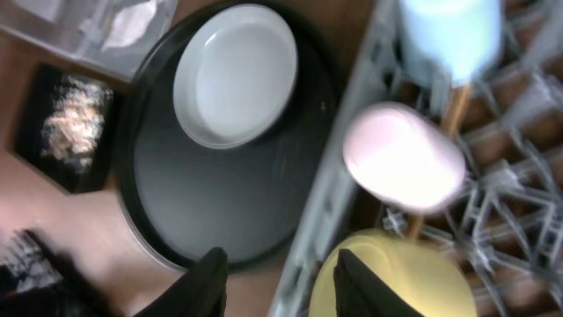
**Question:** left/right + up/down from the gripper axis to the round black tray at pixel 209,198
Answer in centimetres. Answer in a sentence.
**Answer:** To line the gripper up with the round black tray at pixel 209,198 in its own frame, it should move 9.2 cm left and 13.2 cm down.

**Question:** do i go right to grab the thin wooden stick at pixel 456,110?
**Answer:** yes

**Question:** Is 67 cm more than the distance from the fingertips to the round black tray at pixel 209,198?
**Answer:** yes

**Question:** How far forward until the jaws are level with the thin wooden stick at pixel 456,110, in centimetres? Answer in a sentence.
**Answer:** The approach depth from the fingertips to the thin wooden stick at pixel 456,110 is about 16.8 cm.

